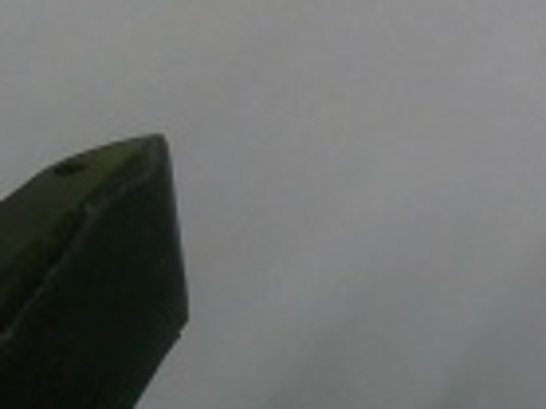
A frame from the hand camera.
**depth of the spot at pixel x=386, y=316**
14.3cm

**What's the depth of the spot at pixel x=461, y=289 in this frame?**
14.4cm

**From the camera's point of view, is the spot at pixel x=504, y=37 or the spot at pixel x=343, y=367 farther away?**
the spot at pixel x=504, y=37

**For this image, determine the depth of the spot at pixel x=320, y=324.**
14.3cm

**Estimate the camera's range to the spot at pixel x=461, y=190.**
15.5cm

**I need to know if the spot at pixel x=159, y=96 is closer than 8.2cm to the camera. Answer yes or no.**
no

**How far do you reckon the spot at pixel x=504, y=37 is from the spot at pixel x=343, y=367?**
7.9cm

